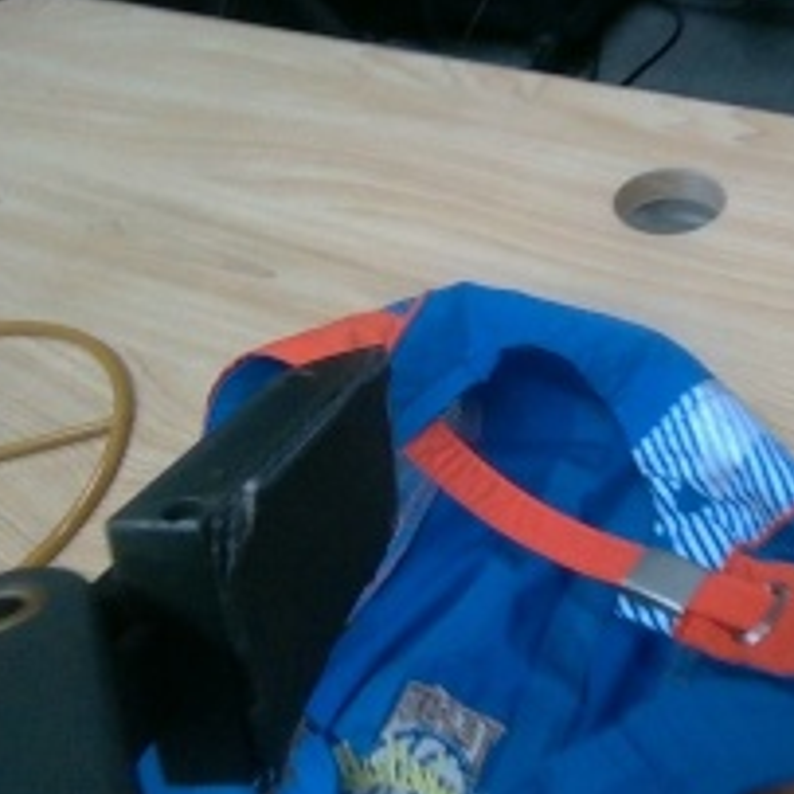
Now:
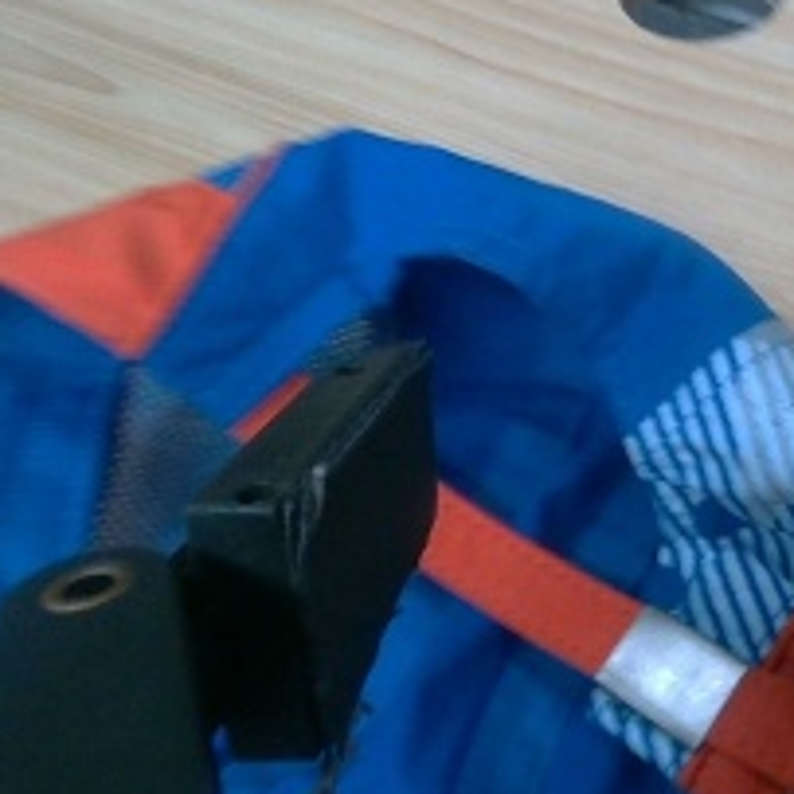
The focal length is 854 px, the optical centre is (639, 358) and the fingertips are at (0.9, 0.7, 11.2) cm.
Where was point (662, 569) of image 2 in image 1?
[658, 535]
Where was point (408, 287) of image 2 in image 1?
[499, 372]
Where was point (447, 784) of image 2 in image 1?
[531, 655]
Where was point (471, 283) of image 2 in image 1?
[537, 369]
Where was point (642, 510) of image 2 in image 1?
[644, 501]
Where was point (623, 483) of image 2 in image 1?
[632, 487]
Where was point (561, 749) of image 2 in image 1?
[598, 643]
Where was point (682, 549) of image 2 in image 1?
[668, 521]
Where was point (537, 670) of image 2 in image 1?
[582, 600]
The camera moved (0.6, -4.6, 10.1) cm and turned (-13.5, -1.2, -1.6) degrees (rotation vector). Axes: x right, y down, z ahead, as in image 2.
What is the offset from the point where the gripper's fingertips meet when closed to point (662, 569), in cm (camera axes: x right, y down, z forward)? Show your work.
Match in image 1: (658, 535)
Lens distortion: small
Corrected for the turn = (658, 535) rotated by (13.5, 1.2, 1.6) degrees = (673, 332)
Parallax in y = 332 - 569 = -237 px
Pixels from centre = 332 - 358 = -26 px
Depth = (focal length × move down - pixels from centre × move ahead) / parallax = (854 × (-4.6) - (-26) × 10.1) / (-237) = (-3928.4 - (-262.6)) / (-237) = -3665.8 / (-237) = 15.5 cm
Right of the camera = (x - centre x) × depth / focal length = (662 - 639) × 15.5 / 854 = 0.4 cm
Down from the camera = (y - centre y) × depth / focal length = (569 - 358) × 15.5 / 854 = 3.8 cm
From the fingertips = (right, down, depth) - fingertips = (0.4, 3.8, 15.5) - (0.9, 0.7, 11.2) = (-0.5, 3.1, 4.3) cm
Between the fingers? no
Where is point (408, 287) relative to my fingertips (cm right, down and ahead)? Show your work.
Match in image 1: (499, 372)
Lens distortion: small
Corrected for the turn = (499, 372) rotated by (13.5, 1.2, 1.6) degrees = (517, 164)
Parallax in y = 164 - 287 = -123 px
Pixels from centre = 164 - 358 = -194 px
Depth = (focal length × move down - pixels from centre × move ahead) / parallax = (854 × (-4.6) - (-194) × 10.1) / (-123) = (-3928.4 - (-1959.4)) / (-123) = -1969 / (-123) = 16.0 cm
Right of the camera = (x - centre x) × depth / focal length = (408 - 639) × 16.0 / 854 = -4.3 cm
Down from the camera = (y - centre y) × depth / focal length = (287 - 358) × 16.0 / 854 = -1.3 cm
From the fingertips = (right, down, depth) - fingertips = (-4.3, -1.3, 16.0) - (0.9, 0.7, 11.2) = (-5.2, -2.0, 4.8) cm
Between the fingers? no
